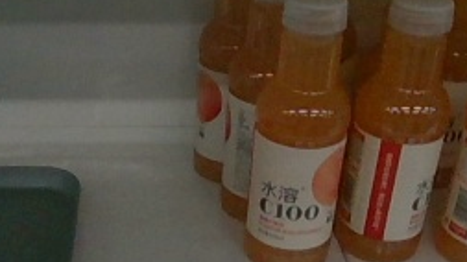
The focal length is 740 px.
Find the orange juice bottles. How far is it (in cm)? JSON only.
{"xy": [405, 142], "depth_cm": 48.7}
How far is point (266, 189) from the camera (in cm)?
51.9
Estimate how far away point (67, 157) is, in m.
0.670
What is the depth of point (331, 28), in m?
0.467
